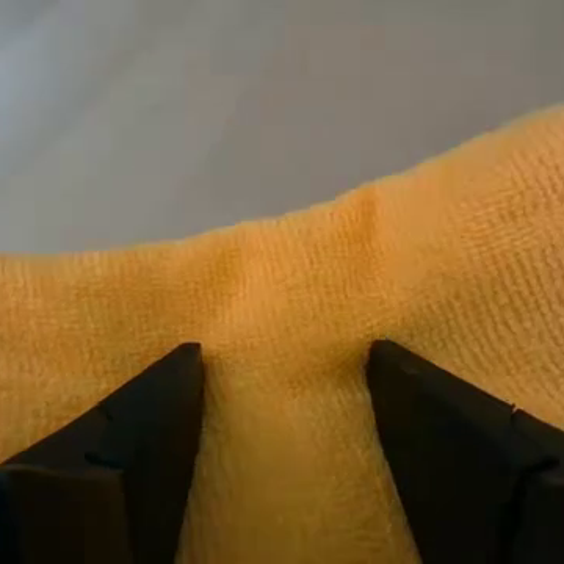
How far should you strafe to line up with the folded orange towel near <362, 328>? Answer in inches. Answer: Around 0.6 inches right.
